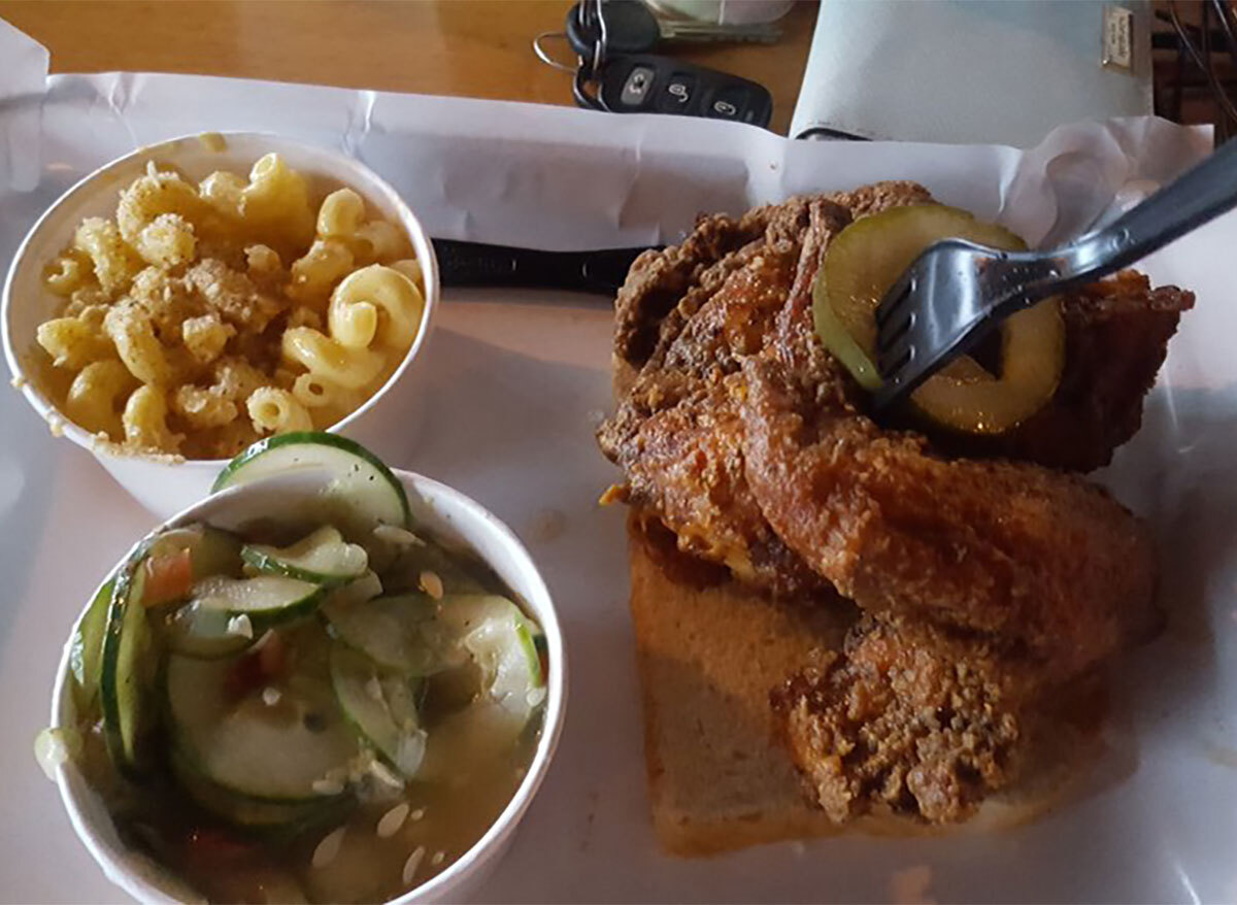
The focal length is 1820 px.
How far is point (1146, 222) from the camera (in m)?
0.338
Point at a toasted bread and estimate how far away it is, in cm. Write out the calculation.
Position in the image: (735, 714)
Opposite edges: (638, 663), (1125, 774)
Apparent span = √((1125 - 638)² + (774 - 663)²) = 499 px
Physical span ≈ 11.3 cm
Distance from the camera = focal length × physical span / apparent span = 1820 × 11.3 / 499 = 41.2 cm
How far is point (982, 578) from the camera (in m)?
0.371
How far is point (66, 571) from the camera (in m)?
0.441
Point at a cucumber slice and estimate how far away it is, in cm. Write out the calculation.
Position in the image: (964, 375)
Opposite edges: (833, 241), (1043, 404)
Apparent span = √((1043 - 833)² + (404 - 241)²) = 266 px
Physical span ≈ 5.8 cm
Distance from the camera = focal length × physical span / apparent span = 1820 × 5.8 / 266 = 39.7 cm
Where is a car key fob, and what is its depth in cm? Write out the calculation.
Position in the image: (680, 89)
Opposite edges: (600, 76), (772, 104)
Apparent span = √((772 - 600)² + (104 - 76)²) = 174 px
Physical span ≈ 4.9 cm
Distance from the camera = focal length × physical span / apparent span = 1820 × 4.9 / 174 = 51.3 cm
